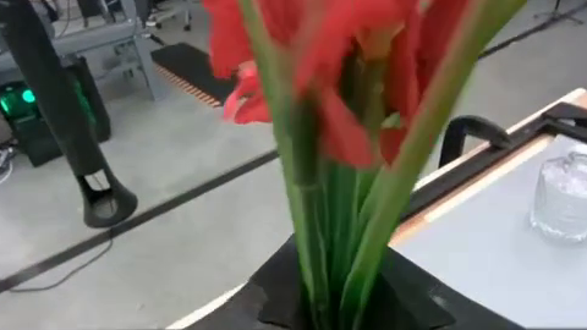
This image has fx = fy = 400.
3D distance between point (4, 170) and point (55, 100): 4 ft
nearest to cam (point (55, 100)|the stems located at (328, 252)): the stems located at (328, 252)
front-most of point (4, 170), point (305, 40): point (305, 40)
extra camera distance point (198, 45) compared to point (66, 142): 7 ft
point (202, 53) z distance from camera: 12 ft
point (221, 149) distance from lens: 8 ft
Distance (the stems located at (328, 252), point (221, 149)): 8 ft
